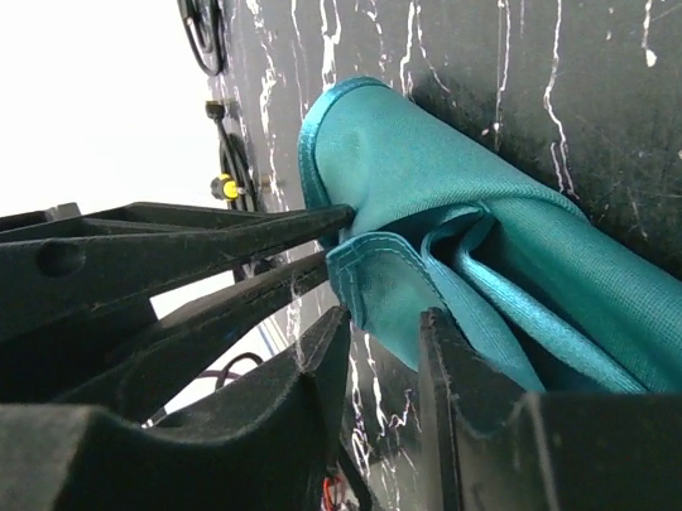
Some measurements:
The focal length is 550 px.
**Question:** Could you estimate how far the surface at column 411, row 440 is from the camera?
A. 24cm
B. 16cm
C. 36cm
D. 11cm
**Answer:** A. 24cm

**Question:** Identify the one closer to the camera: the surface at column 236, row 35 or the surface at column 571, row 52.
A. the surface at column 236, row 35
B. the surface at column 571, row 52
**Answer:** B. the surface at column 571, row 52

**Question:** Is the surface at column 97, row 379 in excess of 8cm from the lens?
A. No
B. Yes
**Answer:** B. Yes

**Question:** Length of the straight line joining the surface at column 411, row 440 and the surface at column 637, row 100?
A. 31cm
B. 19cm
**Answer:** B. 19cm

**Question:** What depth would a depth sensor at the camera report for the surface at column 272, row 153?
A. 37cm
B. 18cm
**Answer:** A. 37cm

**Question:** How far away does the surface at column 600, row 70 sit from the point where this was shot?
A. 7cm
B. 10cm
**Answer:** B. 10cm

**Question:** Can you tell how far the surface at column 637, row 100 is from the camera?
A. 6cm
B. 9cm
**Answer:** B. 9cm

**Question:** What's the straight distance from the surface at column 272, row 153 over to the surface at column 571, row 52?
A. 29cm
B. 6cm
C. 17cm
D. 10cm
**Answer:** A. 29cm

